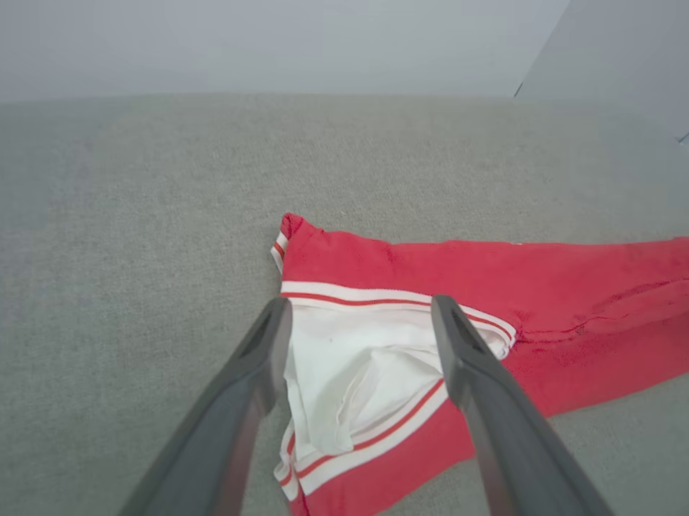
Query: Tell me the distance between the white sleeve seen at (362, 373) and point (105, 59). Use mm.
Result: 529 mm.
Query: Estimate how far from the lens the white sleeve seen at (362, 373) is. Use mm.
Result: 212 mm.
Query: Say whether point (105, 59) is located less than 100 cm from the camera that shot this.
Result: Yes.
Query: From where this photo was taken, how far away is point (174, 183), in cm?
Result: 29.1 cm.
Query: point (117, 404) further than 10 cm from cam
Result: Yes.
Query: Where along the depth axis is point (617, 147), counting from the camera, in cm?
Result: 46.8 cm.
